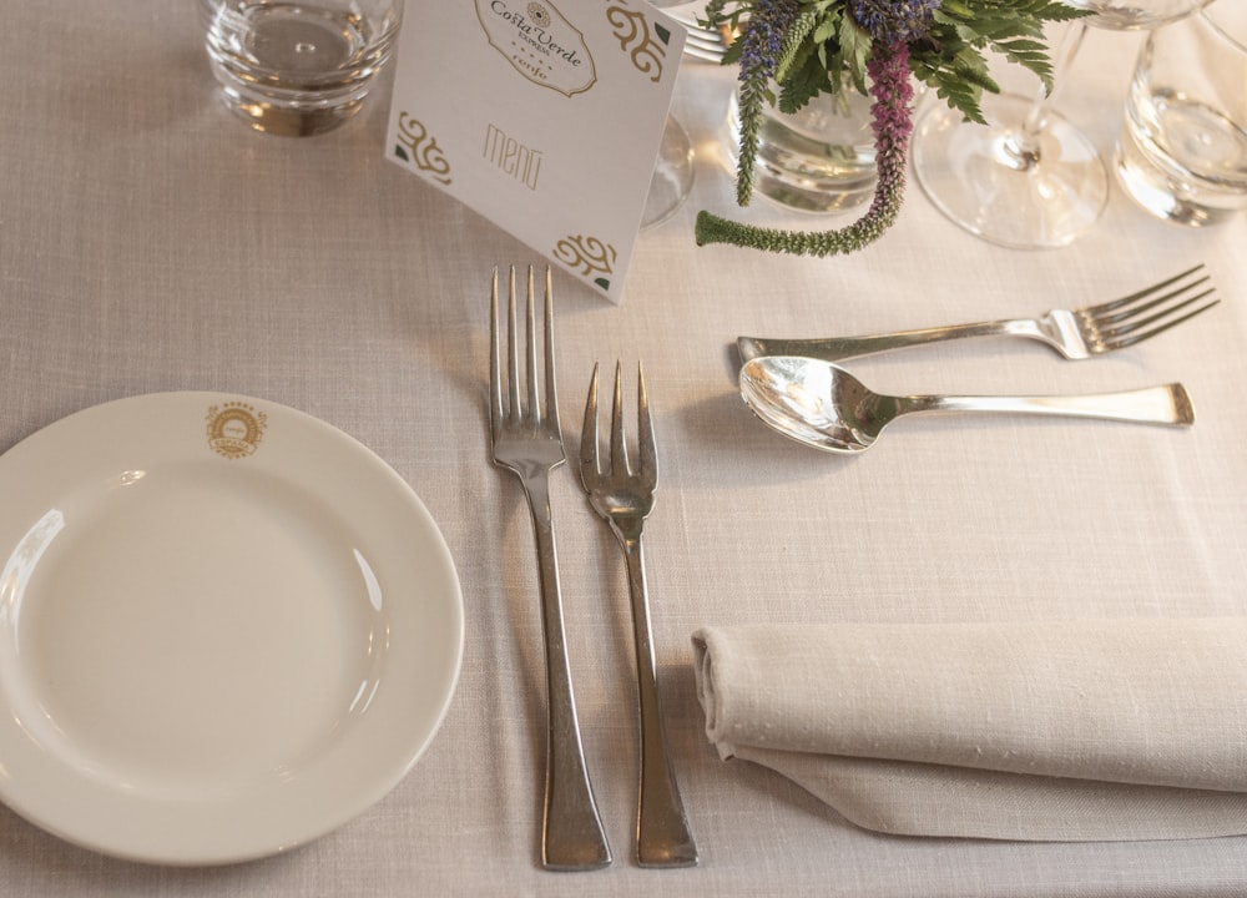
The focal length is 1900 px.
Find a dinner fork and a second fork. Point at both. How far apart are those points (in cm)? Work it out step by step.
Dinner fork: at (534, 465), depth ~ 67.4 cm
Second fork: at (625, 521), depth ~ 66.8 cm
Gap across the image ~ 3.8 cm
Depth gap = 67.4 - 66.8 = 0.6 cm
Total distance = sqrt(gap across the image**2 + depth gap**2) = sqrt(3.8**2 + 0.6**2) = 3.8 cm
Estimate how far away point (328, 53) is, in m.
0.755
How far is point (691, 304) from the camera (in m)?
0.745
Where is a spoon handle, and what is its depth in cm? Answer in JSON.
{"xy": [1073, 405], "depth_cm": 74.7}
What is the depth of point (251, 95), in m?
0.749
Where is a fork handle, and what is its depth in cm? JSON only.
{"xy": [563, 722], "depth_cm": 61.3}
